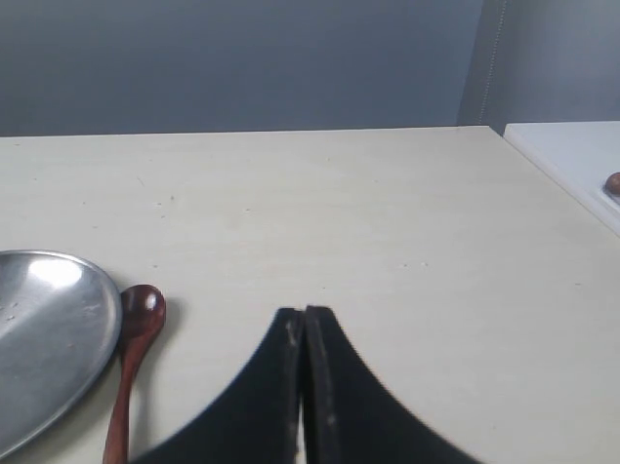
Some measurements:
In this picture, how far from the camera is point (116, 80)? Roughly is fine.

roughly 82 centimetres

Tell me the distance from the viewpoint to point (159, 363). Roughly is fine.

roughly 33 centimetres

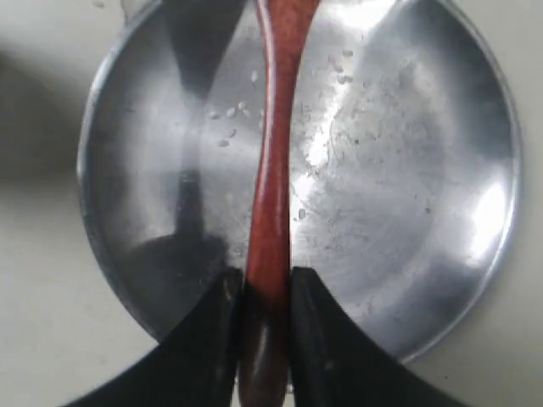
In this picture, how far from the camera is point (523, 267)? Roughly is fine.

roughly 23 centimetres

Tell me the distance from the viewpoint to point (518, 260). Roughly is fine.

roughly 23 centimetres

